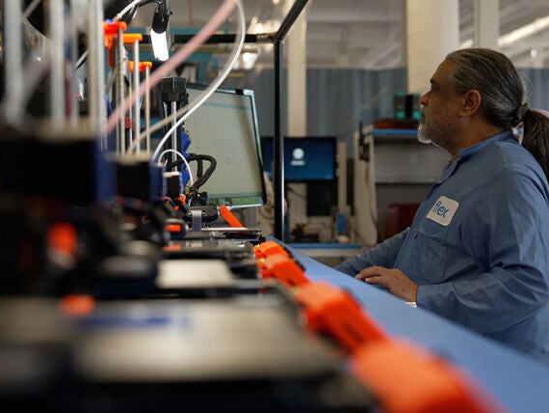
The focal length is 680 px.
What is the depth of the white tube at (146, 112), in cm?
180.7
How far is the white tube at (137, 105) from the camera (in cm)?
155.6
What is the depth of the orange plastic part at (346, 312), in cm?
58.7
